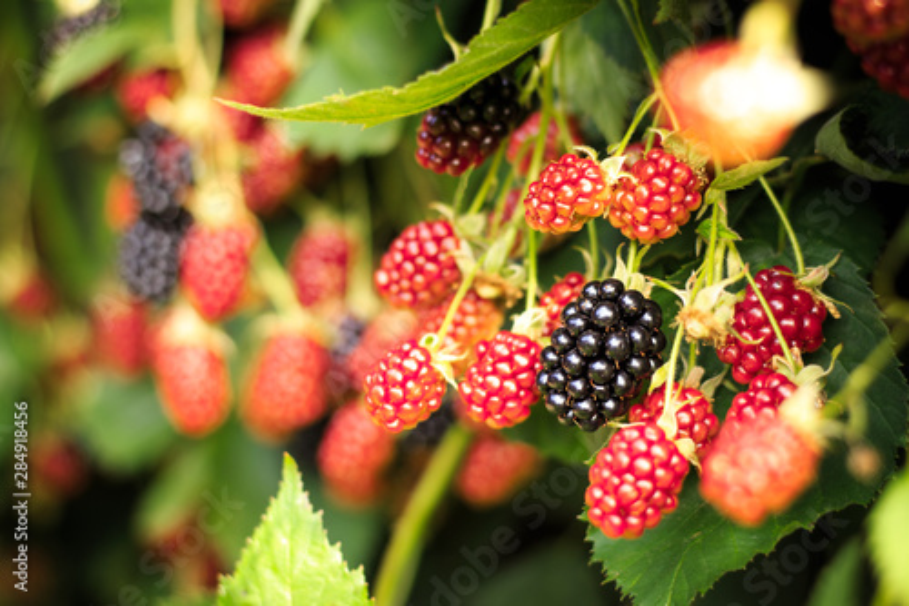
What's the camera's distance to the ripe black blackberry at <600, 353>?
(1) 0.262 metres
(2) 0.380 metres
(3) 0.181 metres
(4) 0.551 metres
3
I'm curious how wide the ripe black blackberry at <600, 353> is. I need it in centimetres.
1.6 centimetres.
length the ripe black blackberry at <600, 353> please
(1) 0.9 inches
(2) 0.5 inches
1
